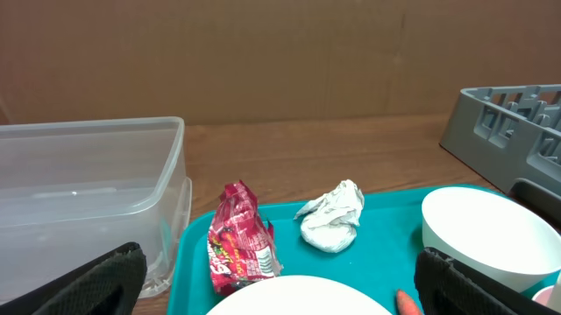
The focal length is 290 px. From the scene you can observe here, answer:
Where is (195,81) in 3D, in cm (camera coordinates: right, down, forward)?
(-17.2, -15.2, 56.4)

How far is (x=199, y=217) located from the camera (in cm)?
32.7

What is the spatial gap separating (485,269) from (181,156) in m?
0.31

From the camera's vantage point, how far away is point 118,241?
0.23 metres

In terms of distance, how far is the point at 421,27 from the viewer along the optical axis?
56.7 cm

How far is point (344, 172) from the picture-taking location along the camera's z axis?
44.7 cm

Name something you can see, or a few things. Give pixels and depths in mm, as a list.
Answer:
- wrapper (241, 241): 290 mm

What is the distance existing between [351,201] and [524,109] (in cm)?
46.2

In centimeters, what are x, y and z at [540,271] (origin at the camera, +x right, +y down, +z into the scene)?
(21.4, 9.4, 23.3)

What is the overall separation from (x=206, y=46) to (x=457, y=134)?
47.8 centimetres

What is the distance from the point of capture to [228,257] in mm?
265

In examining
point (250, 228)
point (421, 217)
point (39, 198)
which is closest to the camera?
point (250, 228)

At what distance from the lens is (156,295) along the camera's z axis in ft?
0.86

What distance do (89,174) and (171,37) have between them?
0.29 meters

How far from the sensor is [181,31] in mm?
516

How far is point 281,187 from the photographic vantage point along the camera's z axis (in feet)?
1.35

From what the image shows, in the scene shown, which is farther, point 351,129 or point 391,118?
point 391,118

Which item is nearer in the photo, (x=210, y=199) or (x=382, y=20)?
(x=210, y=199)
